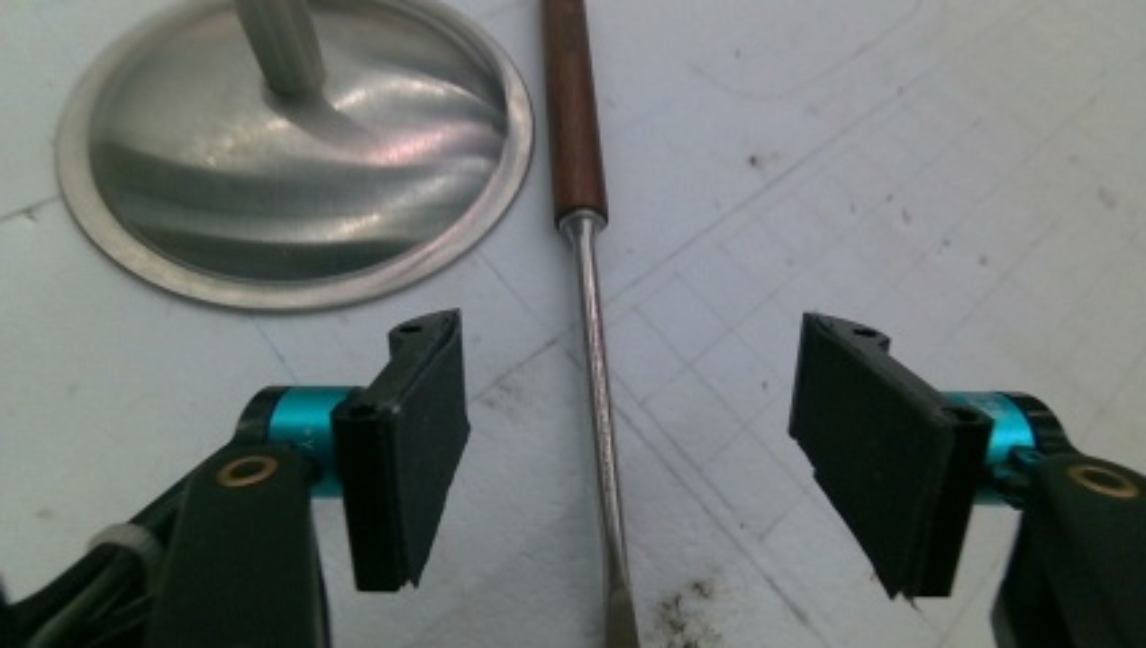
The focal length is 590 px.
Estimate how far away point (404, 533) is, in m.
0.074
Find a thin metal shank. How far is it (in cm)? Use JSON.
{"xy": [582, 222], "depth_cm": 18.1}
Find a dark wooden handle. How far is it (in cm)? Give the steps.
Position in the image: (574, 139)
Edge pixels: (550, 113), (596, 109)
Apparent span = √((596 - 550)² + (113 - 109)²) = 46 px
Real span ≈ 1.6 cm
Distance = focal length · real span / apparent span = 590 · 1.6 / 46 = 20.5 cm
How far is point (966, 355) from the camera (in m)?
0.191
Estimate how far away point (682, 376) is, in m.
0.176
